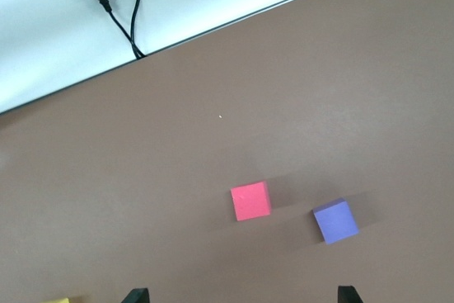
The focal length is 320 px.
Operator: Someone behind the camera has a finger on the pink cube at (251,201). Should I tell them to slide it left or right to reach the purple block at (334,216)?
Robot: right
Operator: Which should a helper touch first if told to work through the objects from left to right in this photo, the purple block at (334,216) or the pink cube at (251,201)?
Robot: the pink cube
